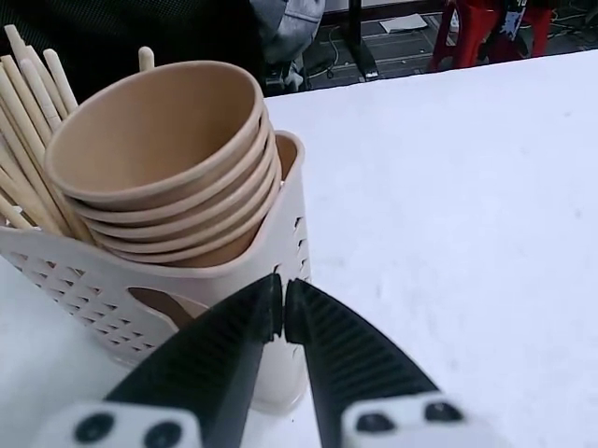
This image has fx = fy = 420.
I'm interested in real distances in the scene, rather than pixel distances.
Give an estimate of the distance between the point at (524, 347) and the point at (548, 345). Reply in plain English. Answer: Best guess: 1.4 centimetres.
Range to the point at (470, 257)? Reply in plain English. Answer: Its depth is about 31.0 centimetres.
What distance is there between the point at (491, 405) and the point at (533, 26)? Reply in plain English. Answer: Best guess: 124.0 centimetres.
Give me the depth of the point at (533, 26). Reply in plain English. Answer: Maybe 116.5 centimetres.
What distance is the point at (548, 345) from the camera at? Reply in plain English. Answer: 26.4 centimetres from the camera.
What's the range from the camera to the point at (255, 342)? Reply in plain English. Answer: That's 11.1 centimetres.
